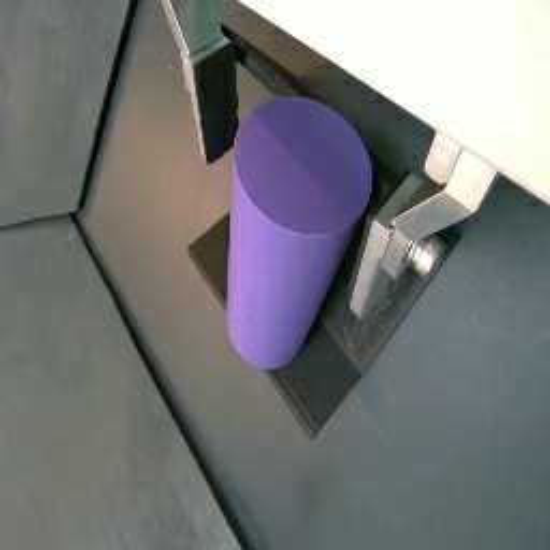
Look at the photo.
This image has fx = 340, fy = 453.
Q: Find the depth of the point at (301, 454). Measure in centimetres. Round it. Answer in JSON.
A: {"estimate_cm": 23}
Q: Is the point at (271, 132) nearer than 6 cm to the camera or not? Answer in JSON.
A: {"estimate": false}
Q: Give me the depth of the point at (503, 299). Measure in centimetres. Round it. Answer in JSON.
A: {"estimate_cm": 16}
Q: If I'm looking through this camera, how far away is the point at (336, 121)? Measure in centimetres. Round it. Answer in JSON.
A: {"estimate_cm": 13}
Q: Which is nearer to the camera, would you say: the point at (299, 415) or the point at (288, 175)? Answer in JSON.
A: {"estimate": "point at (288, 175)"}
